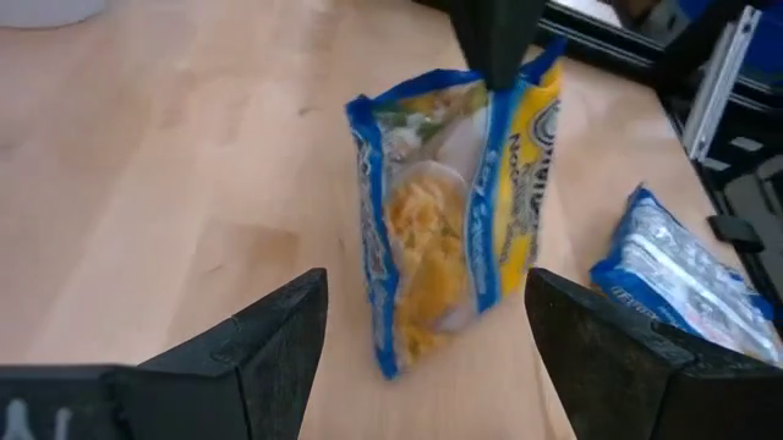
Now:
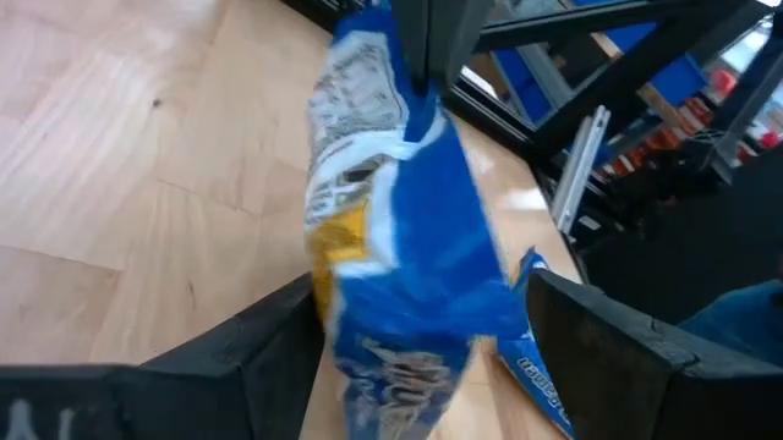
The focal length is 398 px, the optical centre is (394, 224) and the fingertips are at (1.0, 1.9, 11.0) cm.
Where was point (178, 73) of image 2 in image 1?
[312, 83]
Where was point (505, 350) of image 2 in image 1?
[599, 280]
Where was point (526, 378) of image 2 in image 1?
[621, 303]
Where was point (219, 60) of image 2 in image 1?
[340, 63]
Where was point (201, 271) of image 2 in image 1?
[345, 230]
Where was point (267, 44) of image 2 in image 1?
[376, 36]
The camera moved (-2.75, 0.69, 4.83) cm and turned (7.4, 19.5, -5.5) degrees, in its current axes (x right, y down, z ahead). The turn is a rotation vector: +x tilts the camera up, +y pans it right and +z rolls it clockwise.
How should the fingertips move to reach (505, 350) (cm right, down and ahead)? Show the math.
Same point in image 1: (599, 280)
Lens distortion: small
Corrected for the turn = (599, 280) rotated by (-7.4, -19.5, 5.5) degrees = (443, 337)
Parallax in x = 443 - 505 = -62 px
Pixels from centre = 443 - 394 = 49 px
Depth = (focal length · move right - pixels from centre · move ahead) / parallax = (398 · (-2.75) - 49 · 4.83) / (-62) = (-1094.5 - 236.67) / (-62) = -1331.17 / (-62) = 21.5 cm
Right of the camera = (x - centre x) · depth / focal length = (505 - 394) · 21.5 / 398 = 6.0 cm
Down from the camera = (y - centre y) · depth / focal length = (350 - 224) · 21.5 / 398 = 6.8 cm
From the fingertips = (right, down, depth) - fingertips = (6.0, 6.8, 21.5) - (1.0, 1.9, 11.0) = (5.0, 4.9, 10.5) cm
Between the fingers? no
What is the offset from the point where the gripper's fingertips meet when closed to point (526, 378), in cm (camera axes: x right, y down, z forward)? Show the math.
Same point in image 1: (621, 303)
Lens distortion: small
Corrected for the turn = (621, 303) rotated by (-7.4, -19.5, 5.5) degrees = (460, 359)
Parallax in x = 460 - 526 = -66 px
Pixels from centre = 460 - 394 = 66 px
Depth = (focal length · move right - pixels from centre · move ahead) / parallax = (398 · (-2.75) - 66 · 4.83) / (-66) = (-1094.5 - 318.78) / (-66) = -1413.28 / (-66) = 21.4 cm
Right of the camera ≈ 7.2 cm
Down from the camera ≈ 8.4 cm
From the fingertips = (right, down, depth) - fingertips = (7.2, 8.4, 21.4) - (1.0, 1.9, 11.0) = (6.2, 6.5, 10.4) cm
Between the fingers? no
